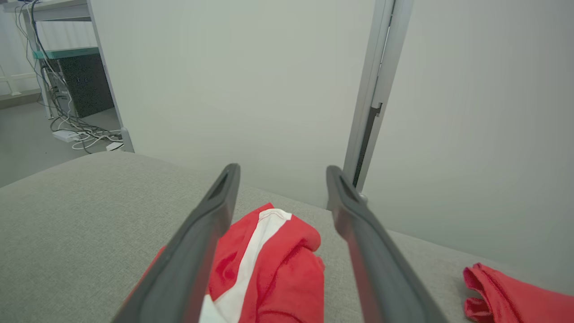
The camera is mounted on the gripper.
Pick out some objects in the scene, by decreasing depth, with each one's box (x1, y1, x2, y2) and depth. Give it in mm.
- black computer tower: [48, 54, 114, 118]; 1611 mm
- white power strip: [52, 130, 80, 143]; 1356 mm
- red and white cloth: [200, 203, 325, 323]; 165 mm

